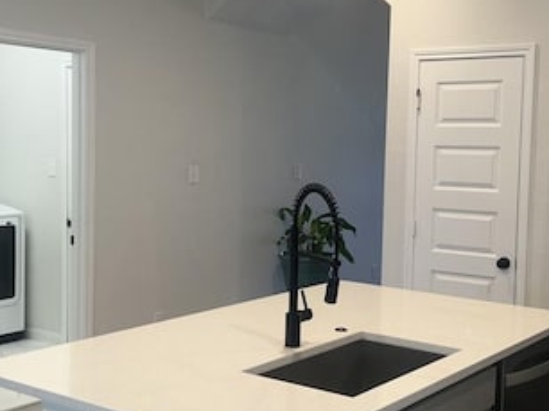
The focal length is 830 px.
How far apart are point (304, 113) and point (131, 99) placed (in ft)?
5.74

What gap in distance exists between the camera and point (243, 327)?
2770 millimetres

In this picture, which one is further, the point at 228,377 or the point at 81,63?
the point at 81,63

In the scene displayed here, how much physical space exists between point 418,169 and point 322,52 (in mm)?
2179

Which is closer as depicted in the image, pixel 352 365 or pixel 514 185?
pixel 352 365

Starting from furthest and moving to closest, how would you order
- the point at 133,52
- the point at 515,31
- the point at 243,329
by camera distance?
the point at 133,52 → the point at 515,31 → the point at 243,329

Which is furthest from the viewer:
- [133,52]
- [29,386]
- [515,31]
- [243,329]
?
[133,52]

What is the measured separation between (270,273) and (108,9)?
7.67ft

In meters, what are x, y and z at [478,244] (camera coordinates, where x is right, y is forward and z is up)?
(1.09, 4.41, -0.21)

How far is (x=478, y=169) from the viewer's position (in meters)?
4.40

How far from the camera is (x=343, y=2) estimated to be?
6013mm

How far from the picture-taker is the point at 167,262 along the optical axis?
17.6ft

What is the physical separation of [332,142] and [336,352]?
4120 mm

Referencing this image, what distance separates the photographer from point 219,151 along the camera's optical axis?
5660 mm

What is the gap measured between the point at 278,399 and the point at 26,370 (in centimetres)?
69

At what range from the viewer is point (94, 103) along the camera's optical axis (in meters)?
4.76

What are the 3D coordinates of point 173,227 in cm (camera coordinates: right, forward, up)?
(-66, 536, -14)

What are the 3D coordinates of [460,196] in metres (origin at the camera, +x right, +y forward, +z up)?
(1.00, 4.46, 0.05)

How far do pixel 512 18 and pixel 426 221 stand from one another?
1172 millimetres

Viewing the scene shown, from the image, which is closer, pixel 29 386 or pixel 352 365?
pixel 29 386

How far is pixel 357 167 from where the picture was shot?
6.92 m

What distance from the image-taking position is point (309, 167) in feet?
21.3

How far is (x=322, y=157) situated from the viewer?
661 cm
